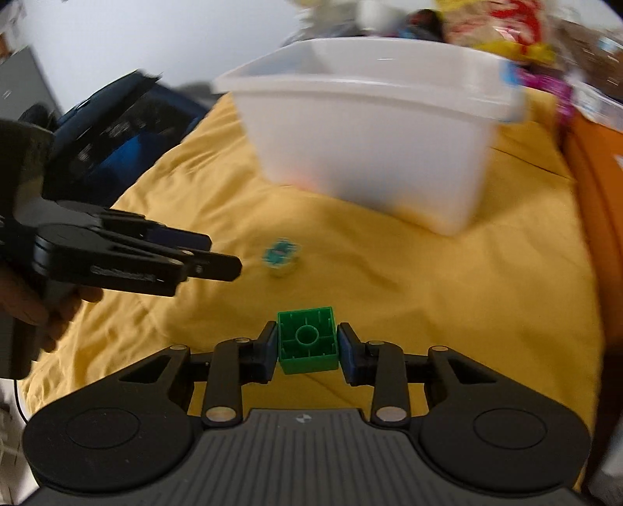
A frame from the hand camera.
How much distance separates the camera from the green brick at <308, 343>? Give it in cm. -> 13.0cm.
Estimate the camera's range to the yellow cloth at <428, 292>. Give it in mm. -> 209mm.
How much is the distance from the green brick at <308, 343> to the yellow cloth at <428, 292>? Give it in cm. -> 12.2cm.
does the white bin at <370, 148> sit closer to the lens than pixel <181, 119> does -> Yes.
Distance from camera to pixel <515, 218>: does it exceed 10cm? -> Yes.
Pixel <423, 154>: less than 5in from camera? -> No.
